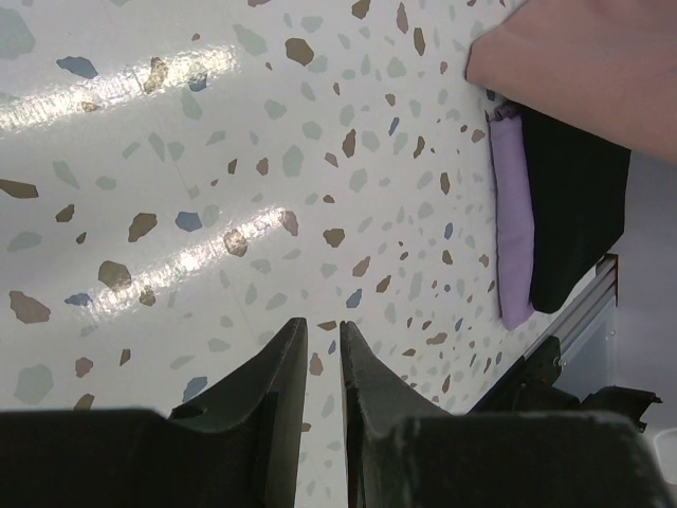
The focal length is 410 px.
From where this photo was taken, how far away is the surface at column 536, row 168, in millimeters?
about 399 mm
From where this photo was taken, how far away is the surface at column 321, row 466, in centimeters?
about 34.6 cm
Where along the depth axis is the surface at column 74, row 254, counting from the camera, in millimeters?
about 210 mm
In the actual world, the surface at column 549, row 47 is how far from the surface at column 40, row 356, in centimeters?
about 41.6 cm
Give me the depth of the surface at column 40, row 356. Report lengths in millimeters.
about 209 mm
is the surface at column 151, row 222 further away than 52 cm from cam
no
